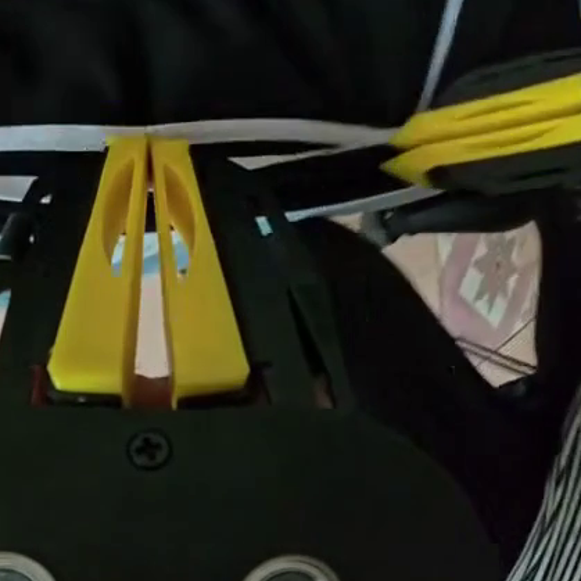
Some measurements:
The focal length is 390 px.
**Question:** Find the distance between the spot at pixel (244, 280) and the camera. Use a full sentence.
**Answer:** The spot at pixel (244, 280) sits 0.085 metres from the camera.

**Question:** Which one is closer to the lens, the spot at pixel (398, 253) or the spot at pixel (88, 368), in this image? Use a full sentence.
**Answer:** From the camera's viewpoint, the closer of the spot at pixel (398, 253) and the spot at pixel (88, 368) is the spot at pixel (88, 368).

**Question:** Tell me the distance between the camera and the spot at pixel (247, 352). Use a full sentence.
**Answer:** The spot at pixel (247, 352) appears at a camera distance of 0.077 metres.

